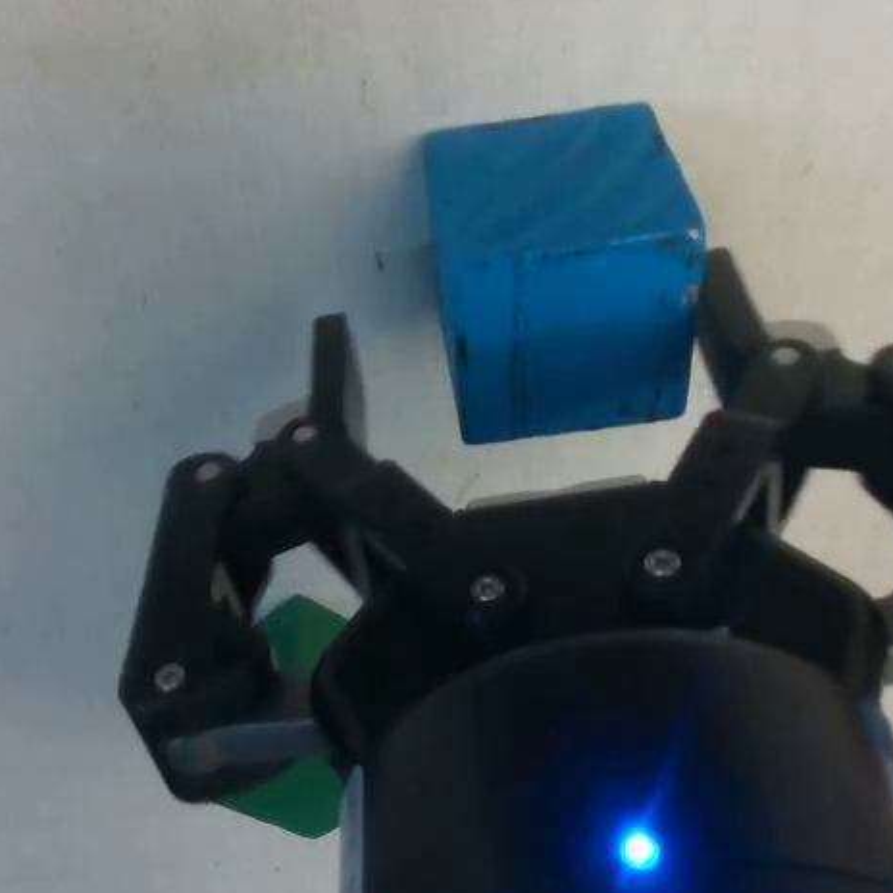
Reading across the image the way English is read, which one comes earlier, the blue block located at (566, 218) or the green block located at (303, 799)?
the green block
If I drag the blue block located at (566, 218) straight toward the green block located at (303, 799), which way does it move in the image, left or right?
left
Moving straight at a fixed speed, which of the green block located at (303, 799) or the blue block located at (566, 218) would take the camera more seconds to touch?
the green block
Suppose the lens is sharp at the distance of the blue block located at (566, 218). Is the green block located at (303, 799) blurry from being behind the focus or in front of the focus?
behind the focus
